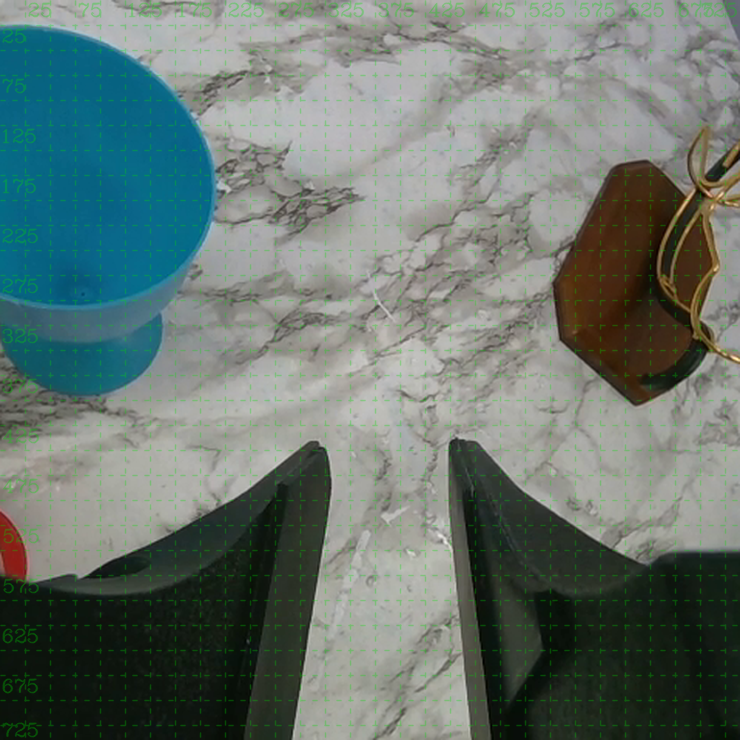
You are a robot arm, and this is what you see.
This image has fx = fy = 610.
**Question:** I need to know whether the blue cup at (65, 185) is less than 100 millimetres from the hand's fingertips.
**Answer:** no

